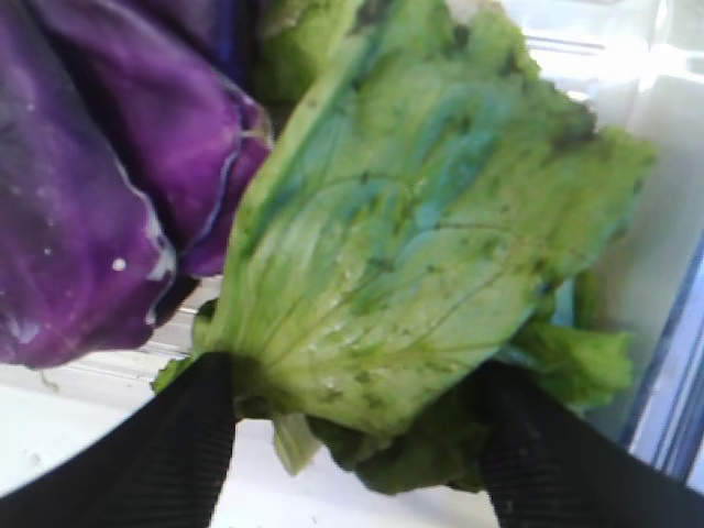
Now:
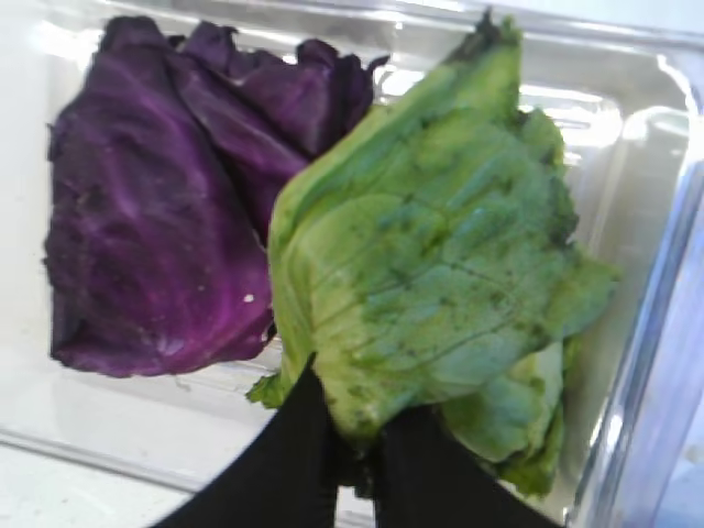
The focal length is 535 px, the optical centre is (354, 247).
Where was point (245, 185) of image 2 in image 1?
[103, 93]
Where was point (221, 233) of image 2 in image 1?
[66, 168]
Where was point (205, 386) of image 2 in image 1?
[100, 374]
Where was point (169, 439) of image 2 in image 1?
[62, 438]
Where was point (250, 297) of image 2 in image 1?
[121, 263]
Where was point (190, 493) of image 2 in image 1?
hidden
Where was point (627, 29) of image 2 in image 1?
out of view
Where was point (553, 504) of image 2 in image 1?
hidden
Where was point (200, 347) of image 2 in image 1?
[60, 334]
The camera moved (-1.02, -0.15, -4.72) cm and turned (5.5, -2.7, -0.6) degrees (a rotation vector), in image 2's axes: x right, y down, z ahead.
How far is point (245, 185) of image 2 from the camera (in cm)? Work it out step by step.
Same point in image 1: (103, 93)
Lens distortion: small
With the camera's turn undone = (103, 93) rotated by (-5.5, 2.7, 0.6) degrees = (140, 147)
Shift in x = 140 - 245 = -105 px
Pixels from centre = 140 - 354 = -214 px
Depth = (focal length * move right - pixels from centre * move ahead) / shift = (535 * (-1.02) - (-214) * (-4.72)) / (-105) = (-545.7 - 1010.08) / (-105) = -1555.78 / (-105) = 14.8 cm
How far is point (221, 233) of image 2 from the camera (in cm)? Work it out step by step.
Same point in image 1: (66, 168)
Lens distortion: small
With the camera's turn undone = (66, 168) rotated by (-5.5, 2.7, 0.6) degrees = (101, 218)
Shift in x = 101 - 221 = -120 px
Pixels from centre = 101 - 354 = -253 px
Depth = (focal length * move right - pixels from centre * move ahead) / shift = (535 * (-1.02) - (-253) * (-4.72)) / (-120) = (-545.7 - 1194.16) / (-120) = -1739.86 / (-120) = 14.5 cm
